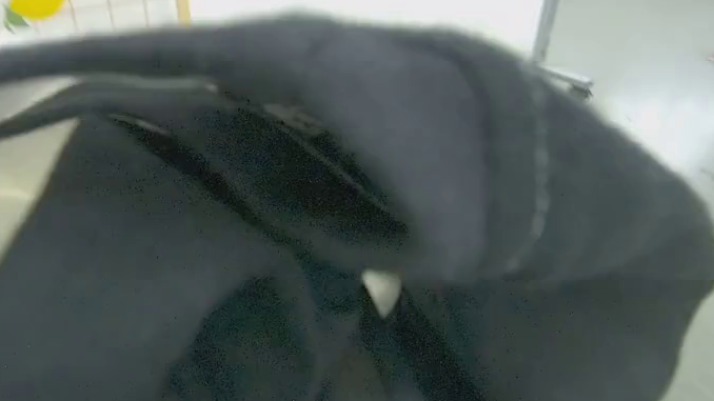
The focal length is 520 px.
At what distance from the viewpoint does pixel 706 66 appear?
1.934 meters

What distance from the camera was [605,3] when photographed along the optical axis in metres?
2.486

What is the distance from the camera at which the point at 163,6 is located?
0.642 meters

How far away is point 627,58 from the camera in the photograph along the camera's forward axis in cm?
196.7

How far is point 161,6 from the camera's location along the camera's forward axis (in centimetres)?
64.0

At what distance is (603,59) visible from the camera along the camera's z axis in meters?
1.964

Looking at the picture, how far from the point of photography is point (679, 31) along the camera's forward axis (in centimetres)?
220.8

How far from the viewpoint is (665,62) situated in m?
1.943

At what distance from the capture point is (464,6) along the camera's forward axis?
129.3 cm
